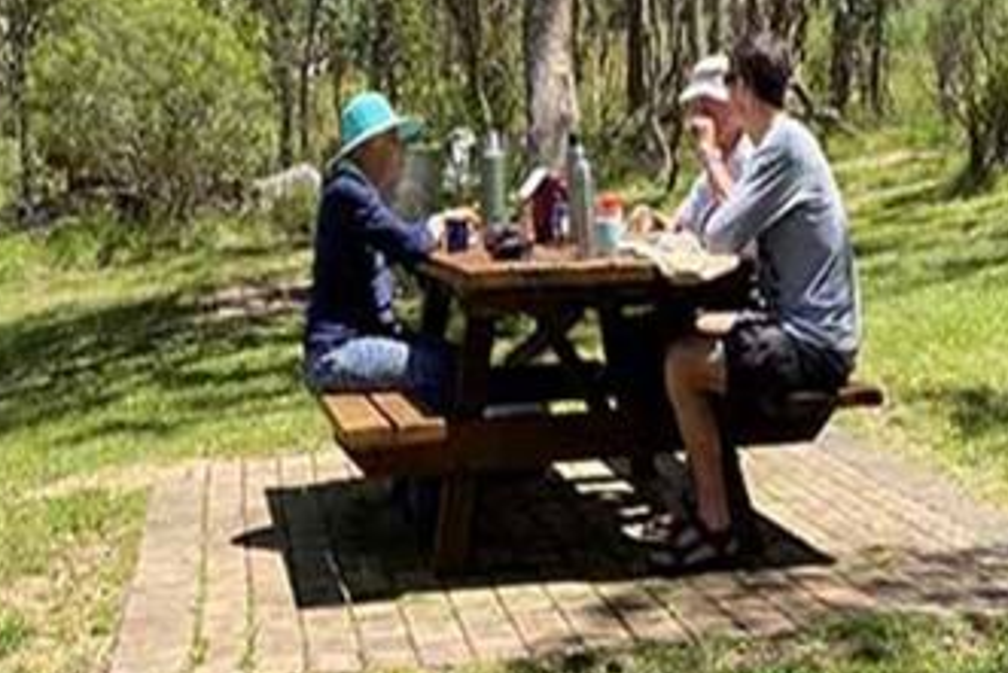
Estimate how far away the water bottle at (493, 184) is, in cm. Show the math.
Endpoints: (490, 129), (493, 227)
Real span: about 29.9 cm
Span in the image = sqrt((493 - 490)^2 + (227 - 129)^2) = 98 px
Focal length: about 2010 px
Depth = focal length * real span / span in the image = 2010 * 29.9 / 98 = 613.3 cm
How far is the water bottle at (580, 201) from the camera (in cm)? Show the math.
Endpoints: (578, 132), (583, 253)
Real span: about 34.2 cm
Span in the image = sqrt((583 - 578)^2 + (253 - 132)^2) = 121 px
Depth = focal length * real span / span in the image = 2010 * 34.2 / 121 = 568.1 cm
